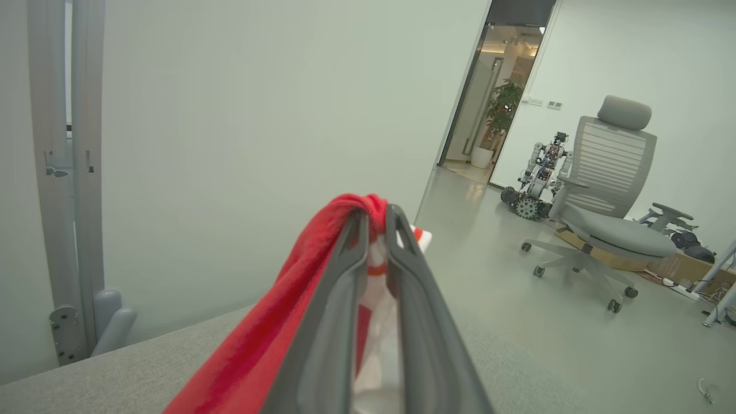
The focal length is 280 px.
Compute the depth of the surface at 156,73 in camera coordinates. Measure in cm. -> 38.5cm
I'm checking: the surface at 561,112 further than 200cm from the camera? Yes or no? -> Yes
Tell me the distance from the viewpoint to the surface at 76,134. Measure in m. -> 0.357m
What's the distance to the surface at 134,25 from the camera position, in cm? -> 35.3cm
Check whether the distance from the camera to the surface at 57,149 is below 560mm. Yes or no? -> Yes
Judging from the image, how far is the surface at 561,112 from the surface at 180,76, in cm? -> 370.2cm
